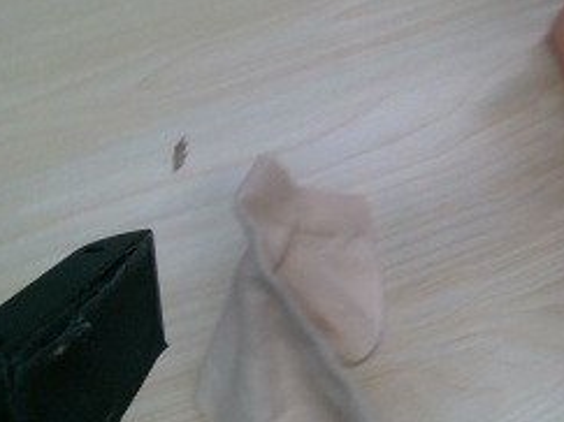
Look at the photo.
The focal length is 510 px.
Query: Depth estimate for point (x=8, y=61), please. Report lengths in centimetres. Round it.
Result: 26
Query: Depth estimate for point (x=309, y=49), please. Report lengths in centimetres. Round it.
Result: 25
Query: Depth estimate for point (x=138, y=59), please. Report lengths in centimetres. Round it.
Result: 25
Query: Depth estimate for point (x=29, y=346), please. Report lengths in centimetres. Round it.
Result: 6
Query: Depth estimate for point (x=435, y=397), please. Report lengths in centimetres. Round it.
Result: 20
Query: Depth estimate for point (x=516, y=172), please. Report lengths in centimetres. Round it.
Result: 22
